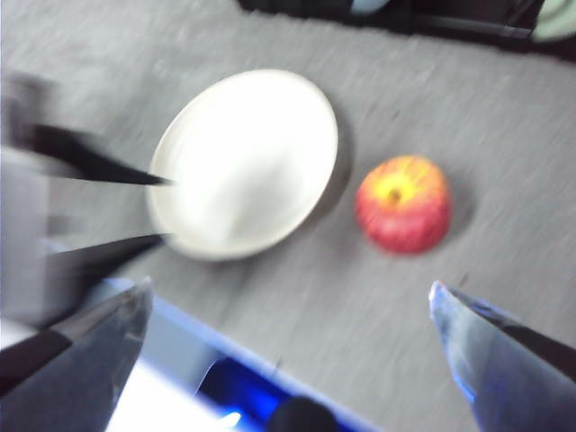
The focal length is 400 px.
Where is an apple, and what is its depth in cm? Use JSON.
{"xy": [402, 209], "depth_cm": 28.9}
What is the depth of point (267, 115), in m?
0.442
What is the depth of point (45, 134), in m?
0.240
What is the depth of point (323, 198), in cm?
38.5
